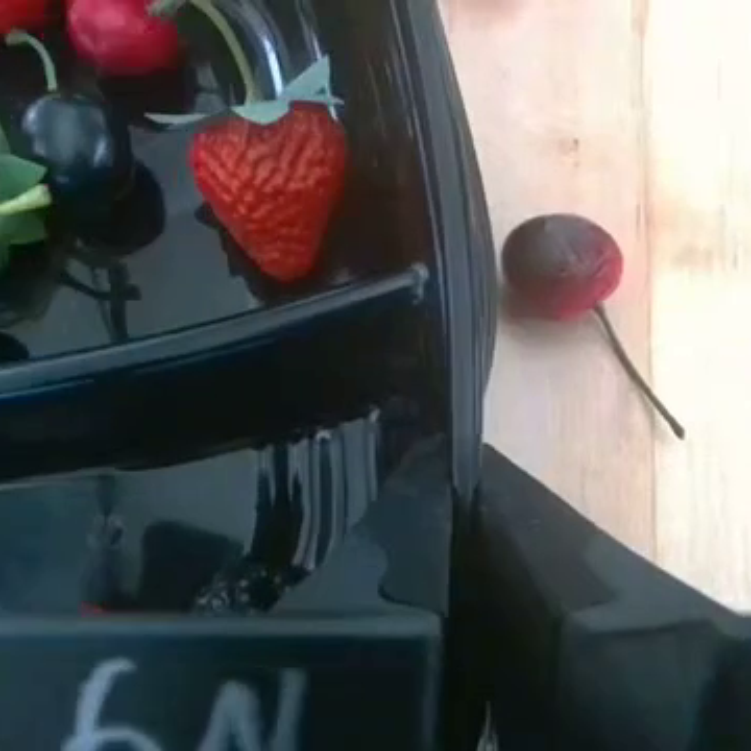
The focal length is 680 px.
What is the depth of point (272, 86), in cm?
14.1
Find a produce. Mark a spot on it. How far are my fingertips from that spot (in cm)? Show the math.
Where the fingertips would meet: at (441, 489), depth ≈ 10.9 cm
Produce: at (78, 138), depth ≈ 13.5 cm
Forward = object depth - fingertip depth = 13.5 - 10.9 = 2.6 cm
Right of the fingertips ≈ -7.1 cm
Down from the fingertips ≈ -6.6 cm
Distance = √(forward² + right² + down²) = √(2.6² + (-7.1)² + (-6.6)²) = 10.0 cm
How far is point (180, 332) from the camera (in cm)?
11.3
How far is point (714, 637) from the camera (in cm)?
3.5
